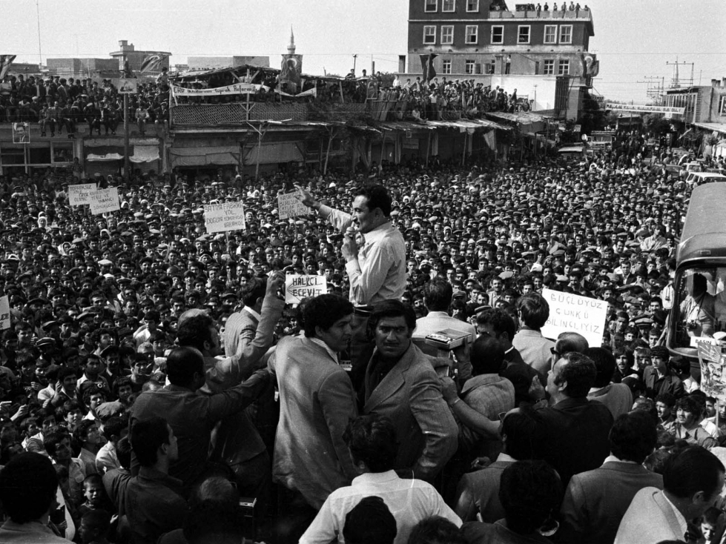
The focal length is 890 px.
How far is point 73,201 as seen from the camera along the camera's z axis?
17.3 metres

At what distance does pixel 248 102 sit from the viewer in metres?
31.4

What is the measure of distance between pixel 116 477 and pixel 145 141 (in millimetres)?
26305

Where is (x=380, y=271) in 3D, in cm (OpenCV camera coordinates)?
(9, 0, 461)

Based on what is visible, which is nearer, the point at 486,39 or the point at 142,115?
the point at 142,115

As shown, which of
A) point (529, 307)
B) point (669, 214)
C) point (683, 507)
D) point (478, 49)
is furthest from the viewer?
point (478, 49)

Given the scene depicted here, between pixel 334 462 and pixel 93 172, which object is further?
pixel 93 172

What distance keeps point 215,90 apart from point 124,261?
60.1 ft

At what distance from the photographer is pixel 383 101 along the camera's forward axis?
38.8m

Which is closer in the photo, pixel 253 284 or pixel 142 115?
pixel 253 284

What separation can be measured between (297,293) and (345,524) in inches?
230

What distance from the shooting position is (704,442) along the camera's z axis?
229 inches

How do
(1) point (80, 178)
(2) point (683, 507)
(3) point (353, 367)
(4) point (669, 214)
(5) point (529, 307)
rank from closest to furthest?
(2) point (683, 507), (3) point (353, 367), (5) point (529, 307), (4) point (669, 214), (1) point (80, 178)

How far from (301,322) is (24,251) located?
11813mm

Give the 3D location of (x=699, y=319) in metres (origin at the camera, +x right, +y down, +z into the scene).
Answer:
(3.52, 0.49, 9.30)

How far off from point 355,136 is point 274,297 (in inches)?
1314

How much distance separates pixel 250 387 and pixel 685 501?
190cm

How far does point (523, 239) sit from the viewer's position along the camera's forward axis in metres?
17.2

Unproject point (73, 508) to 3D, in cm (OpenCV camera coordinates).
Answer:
(-175, 143, 535)

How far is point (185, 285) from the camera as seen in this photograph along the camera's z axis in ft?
41.2

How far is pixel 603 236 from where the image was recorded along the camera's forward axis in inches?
674

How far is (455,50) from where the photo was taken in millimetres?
62372

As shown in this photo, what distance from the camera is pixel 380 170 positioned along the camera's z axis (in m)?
36.6
